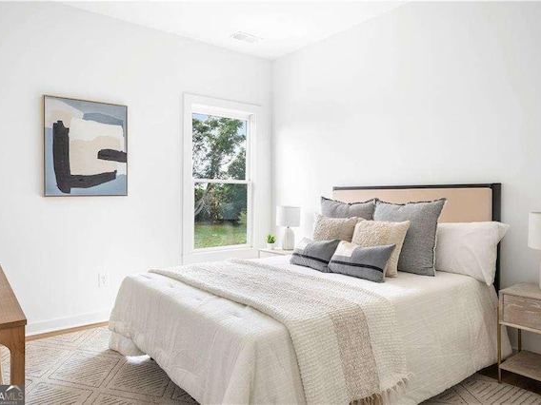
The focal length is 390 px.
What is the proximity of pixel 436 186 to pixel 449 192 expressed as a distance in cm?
12

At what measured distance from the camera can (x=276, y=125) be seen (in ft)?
15.3

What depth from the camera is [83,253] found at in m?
3.47

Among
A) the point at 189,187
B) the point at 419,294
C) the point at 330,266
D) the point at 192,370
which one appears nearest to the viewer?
the point at 192,370

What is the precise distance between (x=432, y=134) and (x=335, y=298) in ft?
5.97

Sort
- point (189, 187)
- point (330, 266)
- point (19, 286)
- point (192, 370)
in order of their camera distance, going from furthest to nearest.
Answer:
point (189, 187) → point (19, 286) → point (330, 266) → point (192, 370)

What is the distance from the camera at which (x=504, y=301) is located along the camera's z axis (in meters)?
2.38

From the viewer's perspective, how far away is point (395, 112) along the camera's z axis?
11.2 ft

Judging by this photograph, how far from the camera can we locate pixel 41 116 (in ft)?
10.6

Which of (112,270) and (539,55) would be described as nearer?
(539,55)

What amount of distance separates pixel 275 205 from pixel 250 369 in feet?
10.6

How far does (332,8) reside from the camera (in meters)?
3.40

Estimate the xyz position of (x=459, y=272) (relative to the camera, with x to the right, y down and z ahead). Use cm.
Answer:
(125, 46, 261)

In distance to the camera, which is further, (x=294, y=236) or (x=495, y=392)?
(x=294, y=236)

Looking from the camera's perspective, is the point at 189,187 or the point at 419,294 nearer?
the point at 419,294

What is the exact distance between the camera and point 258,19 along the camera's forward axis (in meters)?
3.58

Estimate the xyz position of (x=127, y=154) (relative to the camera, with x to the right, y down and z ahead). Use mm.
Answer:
(-1336, -449, 3667)

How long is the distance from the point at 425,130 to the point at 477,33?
77 centimetres

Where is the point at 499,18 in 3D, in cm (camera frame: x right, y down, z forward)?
(160, -129, 277)

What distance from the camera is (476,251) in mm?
2546

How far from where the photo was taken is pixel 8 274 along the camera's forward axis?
10.2 ft

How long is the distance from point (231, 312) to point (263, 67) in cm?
346

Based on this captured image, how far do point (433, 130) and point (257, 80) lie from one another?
2.20 m
